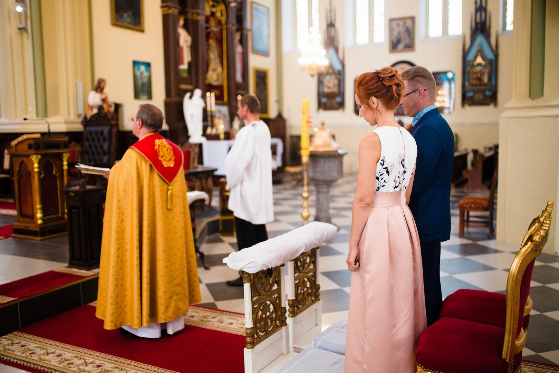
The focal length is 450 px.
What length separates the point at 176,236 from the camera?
10.4 feet

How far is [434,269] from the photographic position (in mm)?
2340

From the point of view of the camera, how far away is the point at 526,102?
532 centimetres

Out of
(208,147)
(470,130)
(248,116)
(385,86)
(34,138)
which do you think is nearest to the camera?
(385,86)

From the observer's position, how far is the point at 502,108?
42.9 feet

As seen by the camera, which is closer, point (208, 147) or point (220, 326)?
point (220, 326)

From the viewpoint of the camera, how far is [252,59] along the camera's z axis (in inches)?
582

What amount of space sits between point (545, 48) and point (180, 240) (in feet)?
15.8

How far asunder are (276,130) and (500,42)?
733 centimetres

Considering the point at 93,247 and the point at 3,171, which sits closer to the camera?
the point at 93,247

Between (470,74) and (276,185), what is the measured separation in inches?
265

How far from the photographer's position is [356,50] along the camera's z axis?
48.9 ft

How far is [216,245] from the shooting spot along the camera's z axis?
5746 millimetres

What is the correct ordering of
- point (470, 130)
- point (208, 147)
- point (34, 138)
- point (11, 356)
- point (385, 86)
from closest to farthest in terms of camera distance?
1. point (385, 86)
2. point (11, 356)
3. point (34, 138)
4. point (208, 147)
5. point (470, 130)

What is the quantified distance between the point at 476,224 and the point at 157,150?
17.8 ft

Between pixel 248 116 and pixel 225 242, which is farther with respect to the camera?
pixel 225 242

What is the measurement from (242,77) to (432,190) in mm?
12257

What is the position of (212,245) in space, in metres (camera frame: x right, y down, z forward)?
(-0.86, 0.76, 5.74)

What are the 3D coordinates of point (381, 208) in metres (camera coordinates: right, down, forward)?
(0.44, 0.09, 1.94)

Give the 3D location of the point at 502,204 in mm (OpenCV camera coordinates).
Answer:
(2756, 224, 5508)

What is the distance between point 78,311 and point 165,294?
110 cm

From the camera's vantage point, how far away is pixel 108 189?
303 centimetres

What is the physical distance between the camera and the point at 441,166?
2.31 m
